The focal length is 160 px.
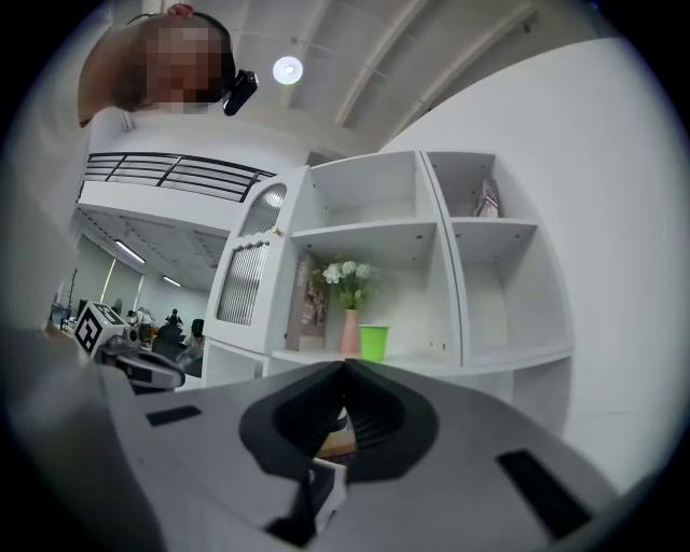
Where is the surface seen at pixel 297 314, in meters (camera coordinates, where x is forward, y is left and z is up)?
(0.422, 0.131, -0.103)

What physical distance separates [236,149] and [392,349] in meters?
3.481

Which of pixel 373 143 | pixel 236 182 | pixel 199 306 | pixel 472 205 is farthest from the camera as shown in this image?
pixel 373 143

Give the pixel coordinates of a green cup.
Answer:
(373,343)

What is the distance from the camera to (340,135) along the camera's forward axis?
9.851 ft

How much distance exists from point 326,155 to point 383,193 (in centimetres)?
332.8

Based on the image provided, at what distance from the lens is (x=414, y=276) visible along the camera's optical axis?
0.548m

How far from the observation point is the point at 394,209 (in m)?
0.666

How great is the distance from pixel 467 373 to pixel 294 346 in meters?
0.383

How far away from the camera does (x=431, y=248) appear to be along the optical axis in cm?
40.2

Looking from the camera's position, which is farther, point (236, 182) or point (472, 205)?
point (236, 182)

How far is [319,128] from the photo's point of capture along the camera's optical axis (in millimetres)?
2605

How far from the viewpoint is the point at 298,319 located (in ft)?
1.364

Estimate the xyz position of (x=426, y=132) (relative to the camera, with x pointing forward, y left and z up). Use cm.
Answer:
(92.6, -61.4, 110.0)

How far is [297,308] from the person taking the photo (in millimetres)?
427

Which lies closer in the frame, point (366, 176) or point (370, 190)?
point (366, 176)

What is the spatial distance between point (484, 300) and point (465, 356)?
342 millimetres

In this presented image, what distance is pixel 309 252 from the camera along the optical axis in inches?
20.60
